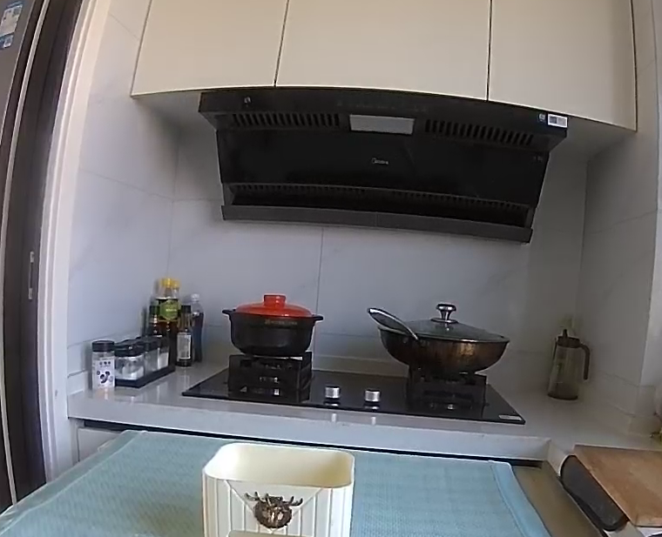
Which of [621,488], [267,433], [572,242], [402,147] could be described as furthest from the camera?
[572,242]

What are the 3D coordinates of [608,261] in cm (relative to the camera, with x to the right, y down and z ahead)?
(72.0, -4.9, 127.9)

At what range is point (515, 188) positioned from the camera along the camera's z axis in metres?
1.38

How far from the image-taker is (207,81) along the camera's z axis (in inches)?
49.38

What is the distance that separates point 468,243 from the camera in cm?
154.5

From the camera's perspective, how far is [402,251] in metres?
1.56

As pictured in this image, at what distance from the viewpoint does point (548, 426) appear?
1035mm

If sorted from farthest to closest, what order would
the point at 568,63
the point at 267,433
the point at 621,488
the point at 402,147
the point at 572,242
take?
1. the point at 572,242
2. the point at 402,147
3. the point at 568,63
4. the point at 267,433
5. the point at 621,488

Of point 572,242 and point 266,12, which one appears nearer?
point 266,12

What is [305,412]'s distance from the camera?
1.04m

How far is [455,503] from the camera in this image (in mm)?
750

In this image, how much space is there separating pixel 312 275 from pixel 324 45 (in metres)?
0.68

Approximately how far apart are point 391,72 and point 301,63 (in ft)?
0.69

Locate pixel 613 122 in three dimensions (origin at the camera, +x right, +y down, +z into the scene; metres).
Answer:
(0.663, -0.394, 1.148)

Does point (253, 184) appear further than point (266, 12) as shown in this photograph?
Yes

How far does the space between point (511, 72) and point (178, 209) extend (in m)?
1.04

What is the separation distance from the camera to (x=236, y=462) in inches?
23.56

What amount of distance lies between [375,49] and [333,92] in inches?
5.87

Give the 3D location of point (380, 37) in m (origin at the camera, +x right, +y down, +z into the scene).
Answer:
(0.104, -0.568, 1.214)

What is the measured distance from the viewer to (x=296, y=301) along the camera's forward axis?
1.59 meters

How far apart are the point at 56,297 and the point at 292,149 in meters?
0.71

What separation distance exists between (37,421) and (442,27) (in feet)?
4.17

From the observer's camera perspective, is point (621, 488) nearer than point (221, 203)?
Yes
